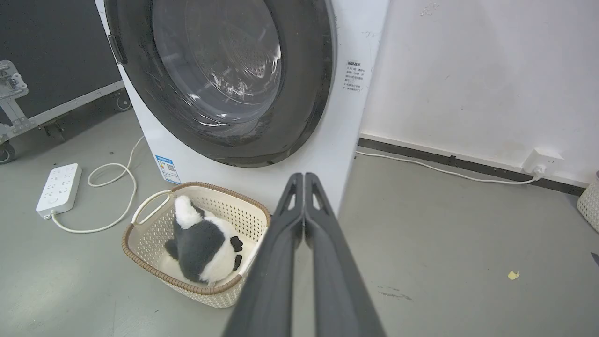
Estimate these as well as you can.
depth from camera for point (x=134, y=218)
0.516 m
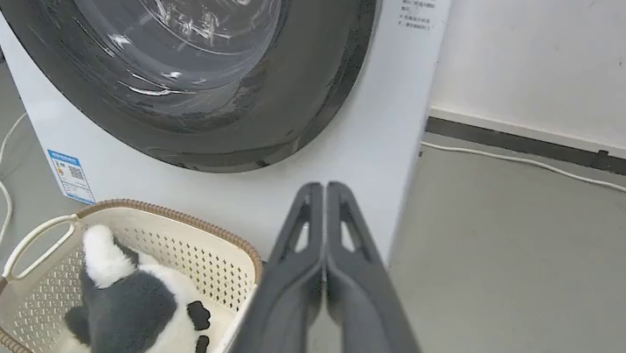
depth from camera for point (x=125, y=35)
0.552 m
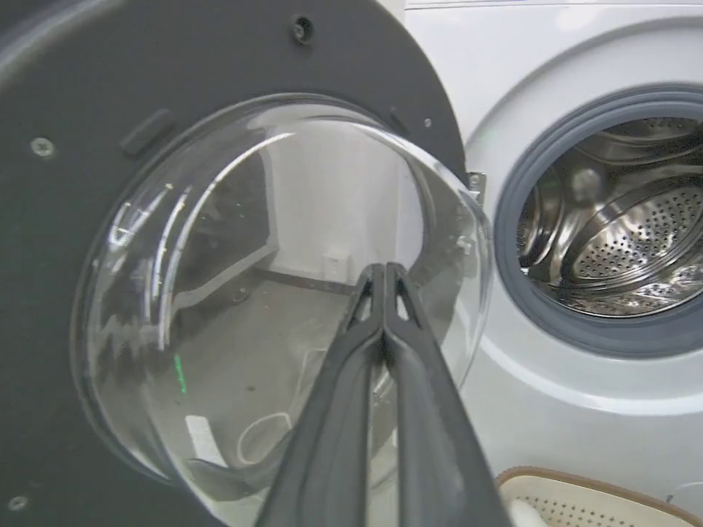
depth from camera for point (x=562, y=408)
0.487 m
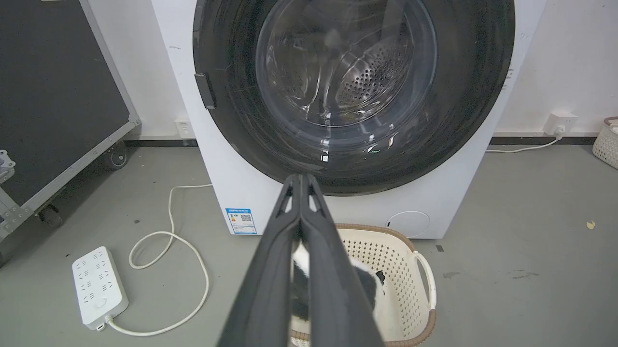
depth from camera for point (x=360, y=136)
0.499 m
